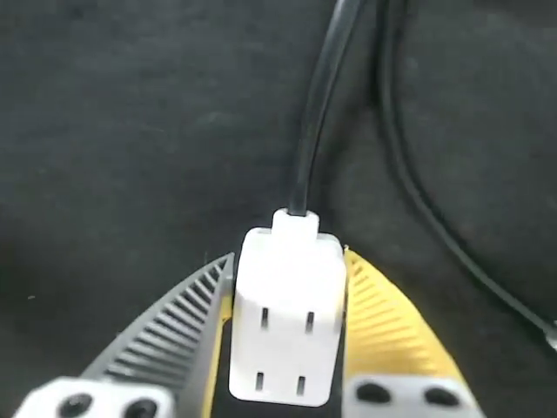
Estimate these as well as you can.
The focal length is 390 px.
**Question:** How far is point (466, 280) from where the picture was taken (mm)? A rough figure will do. Tell me briefly.
**Answer:** 131mm.

**Question:** Checking: how far is point (63, 219) from my camera right now (mm)? A rough figure will do. Answer in a sentence.
**Answer:** That's 149mm.

**Question:** please estimate depth for point (515, 263)
Answer in mm. A rough figure will do. Tell me briefly.
**Answer:** Looks like 125mm.

**Question:** the depth at point (520, 298) (mm)? A rough figure will do. Tell me briefly.
**Answer:** Maybe 130mm.

**Question:** nearer the camera? point (113, 252) or point (161, 132)
Answer in a sentence.
**Answer:** Point (161, 132) is closest.

**Question:** Please compute the straight-line distance between point (515, 263) and point (466, 280). Answer in mm. A rough figure will do. Tell me briefly.
**Answer:** approx 16mm

